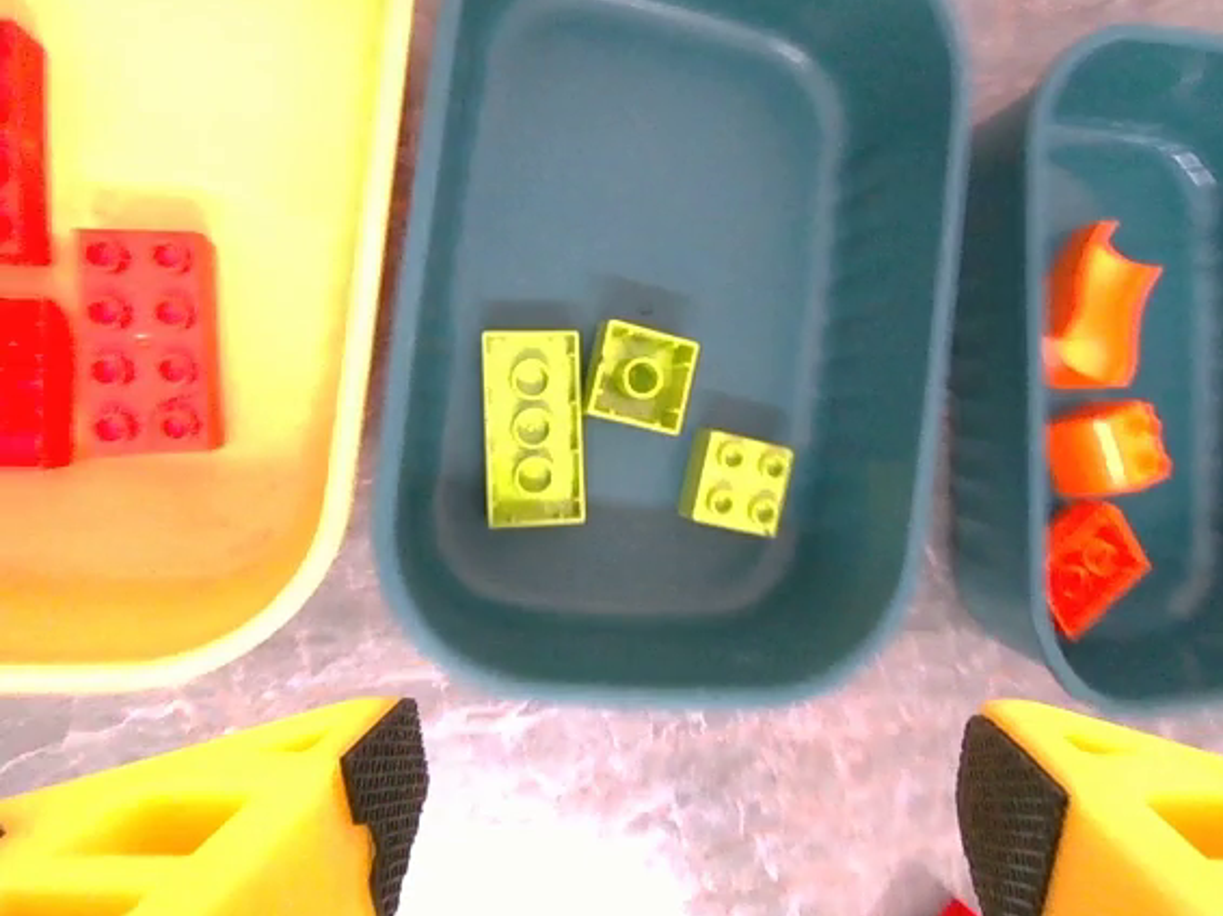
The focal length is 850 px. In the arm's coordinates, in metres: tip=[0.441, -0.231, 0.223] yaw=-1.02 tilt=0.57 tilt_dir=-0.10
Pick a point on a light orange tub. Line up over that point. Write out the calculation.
Light orange tub: pixel (195, 627)
Where the gripper would land: (478, 529)
Offset right in the image: about -0.079 m
Offset up in the image: about -0.018 m
Image right, in the arm's axes = (cos(yaw), sin(yaw)) = (cos(-1.02), sin(-1.02)) = (0.523, -0.852)
Image up, in the arm's axes = (-sin(yaw), cos(yaw)) = (0.852, 0.523)
Move = offset right * image right + offset up * image up = -0.079 * (0.523, -0.852) + (-0.018) * (0.852, 0.523) = (-0.057, 0.058) m
Target = tip + move = (0.441, -0.231) + (-0.057, 0.058) = (0.384, -0.173) m
Distance to move = sqrt((-0.057)^2 + 0.058^2) = 0.081 m
Lined up before moving (within 0.02 m)? 0.081 >= 0.02, so no
